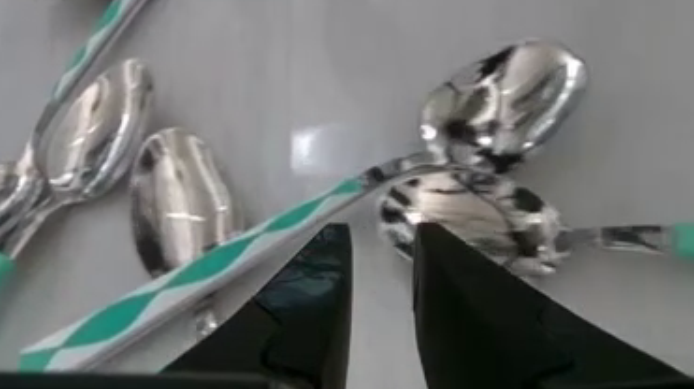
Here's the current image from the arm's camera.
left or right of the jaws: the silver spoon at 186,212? I'd say left.
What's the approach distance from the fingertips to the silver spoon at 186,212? 8.3 centimeters more.
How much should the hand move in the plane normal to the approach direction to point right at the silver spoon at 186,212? It's 5.4 centimeters left and 3.0 centimeters down.
